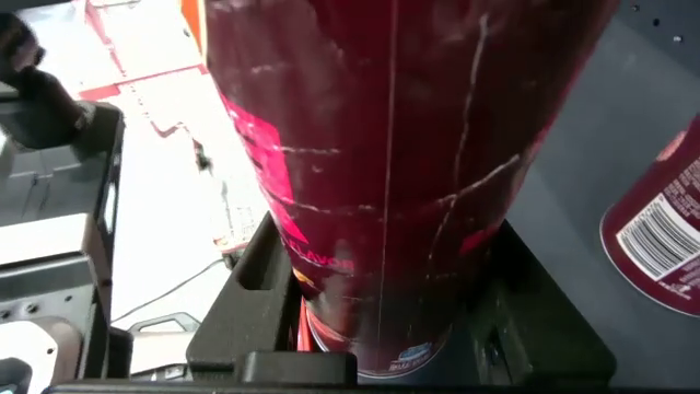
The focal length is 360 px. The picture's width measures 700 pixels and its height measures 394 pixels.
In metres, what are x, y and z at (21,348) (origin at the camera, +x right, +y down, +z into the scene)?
(-0.300, 0.141, 0.332)

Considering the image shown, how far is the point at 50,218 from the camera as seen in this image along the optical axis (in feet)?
1.324

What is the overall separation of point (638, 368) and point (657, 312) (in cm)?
2.9

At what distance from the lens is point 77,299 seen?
37.3 centimetres

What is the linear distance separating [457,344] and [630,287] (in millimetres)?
86

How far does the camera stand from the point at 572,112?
0.244 m

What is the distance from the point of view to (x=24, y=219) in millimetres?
402

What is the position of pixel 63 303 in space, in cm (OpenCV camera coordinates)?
(-29.2, 11.2, 37.1)

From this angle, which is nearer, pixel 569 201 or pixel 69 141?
pixel 569 201

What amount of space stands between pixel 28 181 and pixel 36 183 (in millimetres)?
10

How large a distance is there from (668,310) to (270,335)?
0.589 feet

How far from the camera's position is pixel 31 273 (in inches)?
14.74

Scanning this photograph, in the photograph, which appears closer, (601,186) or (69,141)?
(601,186)

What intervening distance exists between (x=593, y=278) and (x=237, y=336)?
16.8cm

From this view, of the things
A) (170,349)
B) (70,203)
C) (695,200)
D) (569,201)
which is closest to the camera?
(695,200)

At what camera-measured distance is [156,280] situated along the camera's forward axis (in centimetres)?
112.3

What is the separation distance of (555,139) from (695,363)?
13.4 cm

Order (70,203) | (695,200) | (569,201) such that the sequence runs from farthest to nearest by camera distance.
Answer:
1. (70,203)
2. (569,201)
3. (695,200)

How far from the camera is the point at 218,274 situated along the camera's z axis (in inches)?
43.91

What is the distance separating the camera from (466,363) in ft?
0.488

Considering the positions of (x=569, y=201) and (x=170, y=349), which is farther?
(x=170, y=349)

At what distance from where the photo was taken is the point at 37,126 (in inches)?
17.06

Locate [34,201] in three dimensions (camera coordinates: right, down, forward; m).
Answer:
(-0.362, 0.007, 0.416)
